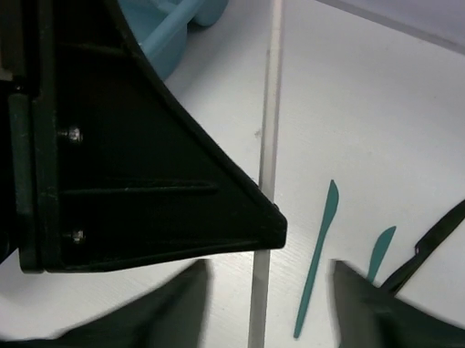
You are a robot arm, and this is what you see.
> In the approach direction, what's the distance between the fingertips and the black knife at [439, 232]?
171 mm
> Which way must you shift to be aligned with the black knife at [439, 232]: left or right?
Right
